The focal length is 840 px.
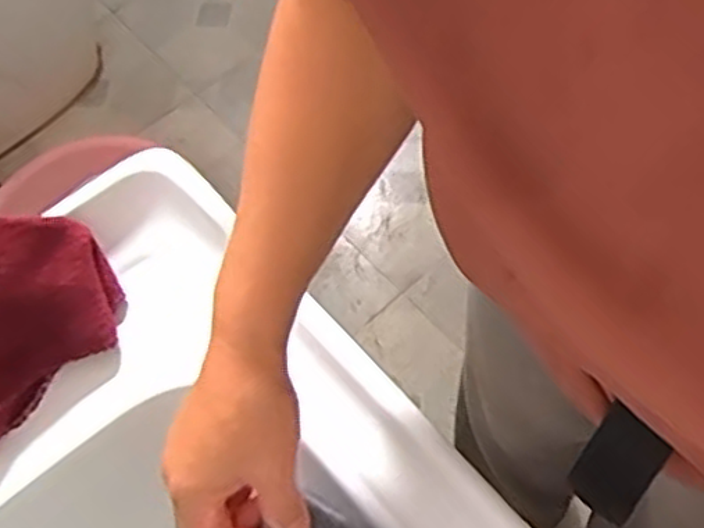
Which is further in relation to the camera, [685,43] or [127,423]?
[127,423]

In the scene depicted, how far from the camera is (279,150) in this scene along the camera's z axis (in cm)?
41.7

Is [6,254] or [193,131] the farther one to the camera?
[193,131]

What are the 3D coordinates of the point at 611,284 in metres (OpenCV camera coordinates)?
(0.074, 0.006, 0.235)

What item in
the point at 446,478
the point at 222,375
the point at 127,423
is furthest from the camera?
the point at 127,423

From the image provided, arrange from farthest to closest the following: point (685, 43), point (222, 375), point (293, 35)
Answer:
point (222, 375)
point (293, 35)
point (685, 43)

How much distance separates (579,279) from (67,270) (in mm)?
410

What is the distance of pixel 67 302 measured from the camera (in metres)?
0.56

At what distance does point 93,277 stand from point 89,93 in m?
1.22

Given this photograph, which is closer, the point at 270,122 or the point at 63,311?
the point at 270,122

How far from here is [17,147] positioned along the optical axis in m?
1.65

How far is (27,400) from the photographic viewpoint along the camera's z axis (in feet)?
1.86

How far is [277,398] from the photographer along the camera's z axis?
44.9 cm

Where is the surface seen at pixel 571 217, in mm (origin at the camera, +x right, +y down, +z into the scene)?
(63, -13, 235)

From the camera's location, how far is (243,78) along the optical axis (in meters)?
1.71

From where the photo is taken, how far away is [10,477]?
55.6 centimetres

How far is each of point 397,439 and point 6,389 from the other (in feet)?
0.81

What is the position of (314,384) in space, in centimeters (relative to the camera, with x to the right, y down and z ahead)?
(-2.2, 7.2, 52.2)

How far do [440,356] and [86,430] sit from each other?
34.56 inches

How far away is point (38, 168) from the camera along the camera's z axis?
4.859ft

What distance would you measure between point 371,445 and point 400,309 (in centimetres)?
88.6

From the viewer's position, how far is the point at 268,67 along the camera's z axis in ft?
1.34

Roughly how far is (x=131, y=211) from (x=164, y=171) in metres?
0.04
